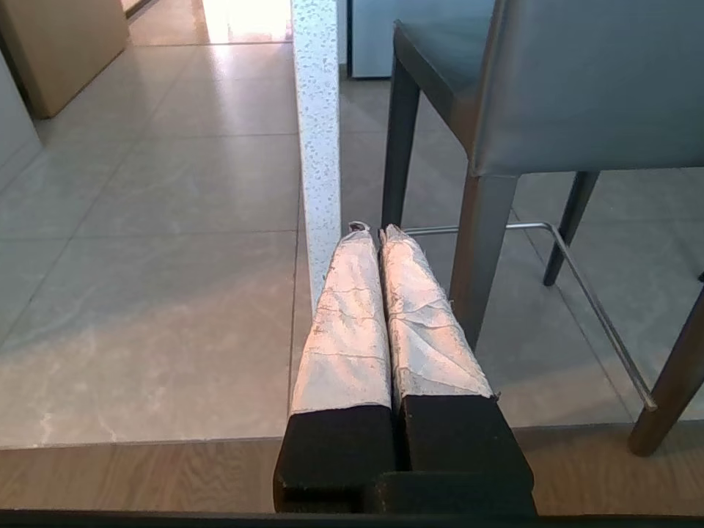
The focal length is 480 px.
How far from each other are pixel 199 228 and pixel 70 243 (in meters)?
0.342

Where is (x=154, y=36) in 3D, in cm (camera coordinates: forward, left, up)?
(283.9, 118.9, 137.2)

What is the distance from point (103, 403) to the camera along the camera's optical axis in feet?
2.834

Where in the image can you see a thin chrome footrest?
(588, 292)

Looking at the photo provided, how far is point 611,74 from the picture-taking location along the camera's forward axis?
1.297 ft

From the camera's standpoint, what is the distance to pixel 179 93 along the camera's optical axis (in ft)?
6.882

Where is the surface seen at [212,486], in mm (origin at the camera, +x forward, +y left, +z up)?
(752, 224, -358)

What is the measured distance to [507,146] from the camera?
42.9cm

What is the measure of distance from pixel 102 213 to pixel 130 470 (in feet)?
2.772

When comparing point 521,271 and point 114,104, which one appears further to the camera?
point 114,104

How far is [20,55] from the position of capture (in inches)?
67.25

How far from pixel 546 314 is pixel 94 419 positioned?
37.01 inches

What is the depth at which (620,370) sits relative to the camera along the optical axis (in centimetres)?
95.4

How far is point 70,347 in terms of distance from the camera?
96.9cm

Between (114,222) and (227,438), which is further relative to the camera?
(114,222)

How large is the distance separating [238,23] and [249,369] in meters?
2.723

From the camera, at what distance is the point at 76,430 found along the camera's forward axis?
0.821 m
